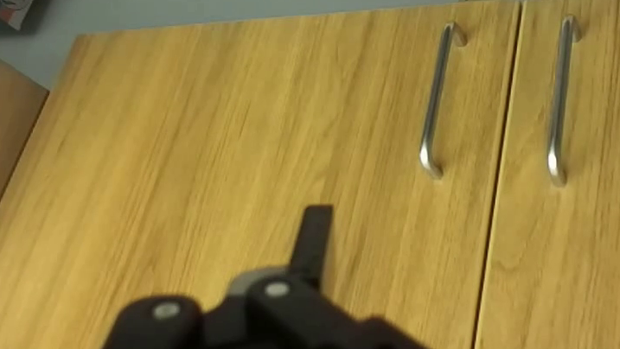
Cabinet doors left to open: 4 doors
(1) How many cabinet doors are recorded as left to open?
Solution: There are 4 doors left to open.
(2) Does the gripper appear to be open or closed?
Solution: The gripper appears to be closed, although its blurred tip makes this difficult to confirm.
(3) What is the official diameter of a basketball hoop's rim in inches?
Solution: 18 inches
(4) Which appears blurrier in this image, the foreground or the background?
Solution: The foreground appears blurrier than the background.
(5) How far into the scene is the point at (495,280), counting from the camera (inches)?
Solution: 14.3 inches
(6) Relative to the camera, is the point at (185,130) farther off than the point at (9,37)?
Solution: no
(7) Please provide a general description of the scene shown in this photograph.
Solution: The photograph shows light wooden cabinet doors fitted with vertical metal bar handles, viewed at a tilt. Black gripper parts extend into the frame from the bottom, and a grey surface is visible at the upper left.
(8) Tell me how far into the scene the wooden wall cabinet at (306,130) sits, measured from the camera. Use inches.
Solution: 18.7 inches
